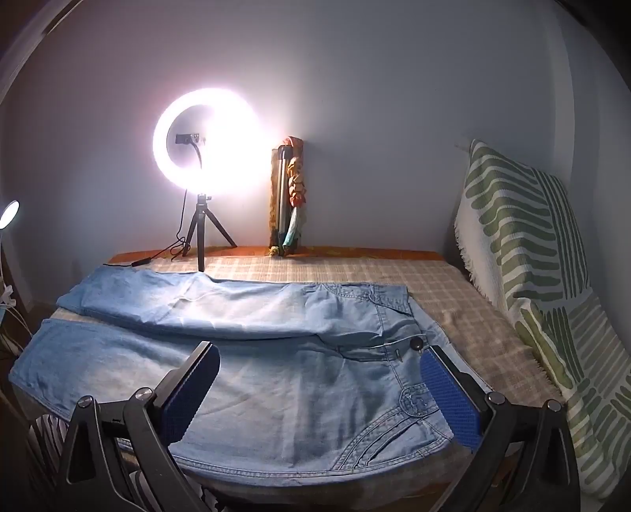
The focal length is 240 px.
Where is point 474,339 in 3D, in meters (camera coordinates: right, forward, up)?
(0.310, 0.395, -0.132)

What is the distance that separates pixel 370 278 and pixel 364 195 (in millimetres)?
262

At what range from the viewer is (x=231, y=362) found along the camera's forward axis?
339 mm

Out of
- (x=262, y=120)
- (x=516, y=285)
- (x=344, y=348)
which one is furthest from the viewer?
(x=262, y=120)

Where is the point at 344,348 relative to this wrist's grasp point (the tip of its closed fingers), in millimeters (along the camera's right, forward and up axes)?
(44, 242, -83)

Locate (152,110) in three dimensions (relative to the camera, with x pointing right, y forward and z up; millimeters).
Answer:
(-489, 481, 483)

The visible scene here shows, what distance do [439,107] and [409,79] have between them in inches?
4.93

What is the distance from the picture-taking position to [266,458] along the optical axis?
21.6cm

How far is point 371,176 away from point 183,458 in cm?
75.1

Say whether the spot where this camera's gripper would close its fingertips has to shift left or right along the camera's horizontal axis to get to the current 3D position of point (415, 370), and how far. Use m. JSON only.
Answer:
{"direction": "right", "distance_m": 0.148}

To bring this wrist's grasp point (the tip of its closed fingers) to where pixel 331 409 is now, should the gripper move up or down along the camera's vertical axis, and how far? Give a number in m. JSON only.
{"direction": "down", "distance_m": 0.141}

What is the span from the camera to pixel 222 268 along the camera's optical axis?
60.1 cm

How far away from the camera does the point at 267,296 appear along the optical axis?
0.502 meters

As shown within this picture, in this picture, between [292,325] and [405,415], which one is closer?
[405,415]

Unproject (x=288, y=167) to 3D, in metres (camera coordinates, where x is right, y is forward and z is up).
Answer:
(-0.068, 0.566, 0.261)

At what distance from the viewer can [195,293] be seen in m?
0.500

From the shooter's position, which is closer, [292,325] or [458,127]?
[292,325]

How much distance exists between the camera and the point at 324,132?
0.589 m

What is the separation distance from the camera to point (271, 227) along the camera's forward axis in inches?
26.90

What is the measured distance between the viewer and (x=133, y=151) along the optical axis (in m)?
0.538

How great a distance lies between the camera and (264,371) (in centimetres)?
33.0

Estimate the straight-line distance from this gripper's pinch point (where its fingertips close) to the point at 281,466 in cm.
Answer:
19.9

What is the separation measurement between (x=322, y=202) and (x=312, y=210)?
0.039 meters

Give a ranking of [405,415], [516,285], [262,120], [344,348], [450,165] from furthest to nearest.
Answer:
1. [450,165]
2. [262,120]
3. [516,285]
4. [344,348]
5. [405,415]

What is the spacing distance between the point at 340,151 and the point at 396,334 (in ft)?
1.646

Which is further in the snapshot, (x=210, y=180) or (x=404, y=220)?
(x=404, y=220)

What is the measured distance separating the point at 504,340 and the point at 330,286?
412 millimetres
